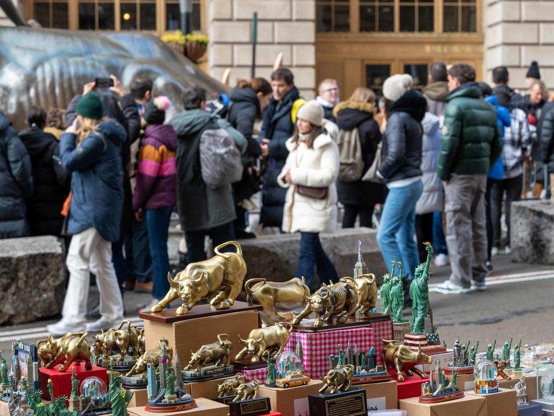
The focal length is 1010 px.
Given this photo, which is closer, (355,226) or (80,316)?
(80,316)

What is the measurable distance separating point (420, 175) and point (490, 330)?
5.36 ft

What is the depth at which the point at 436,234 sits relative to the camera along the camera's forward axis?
11.3m

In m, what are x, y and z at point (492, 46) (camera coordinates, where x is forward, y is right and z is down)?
(23.17, 4.96, -3.71)

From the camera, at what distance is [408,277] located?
856 centimetres

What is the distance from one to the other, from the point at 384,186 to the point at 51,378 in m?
6.98

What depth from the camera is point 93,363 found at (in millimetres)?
3971

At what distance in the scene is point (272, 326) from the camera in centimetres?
376

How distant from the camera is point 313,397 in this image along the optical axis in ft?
11.4

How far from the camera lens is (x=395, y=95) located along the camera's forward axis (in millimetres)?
8824

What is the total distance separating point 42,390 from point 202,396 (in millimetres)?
693

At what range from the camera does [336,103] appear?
11.0m

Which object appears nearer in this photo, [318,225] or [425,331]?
[425,331]

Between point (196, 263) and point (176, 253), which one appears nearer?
point (196, 263)

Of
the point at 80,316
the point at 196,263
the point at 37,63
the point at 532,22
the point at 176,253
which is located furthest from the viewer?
the point at 532,22

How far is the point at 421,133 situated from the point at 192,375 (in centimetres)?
563

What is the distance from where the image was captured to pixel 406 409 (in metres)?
3.69

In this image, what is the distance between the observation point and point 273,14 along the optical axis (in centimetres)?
2204

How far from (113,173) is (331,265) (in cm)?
208

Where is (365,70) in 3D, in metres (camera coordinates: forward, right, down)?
(23.37, 2.05, -3.17)

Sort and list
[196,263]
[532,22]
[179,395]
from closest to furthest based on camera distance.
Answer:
1. [179,395]
2. [196,263]
3. [532,22]

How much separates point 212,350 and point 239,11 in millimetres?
18912

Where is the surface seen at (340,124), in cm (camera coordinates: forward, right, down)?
(1029, 64, -85)
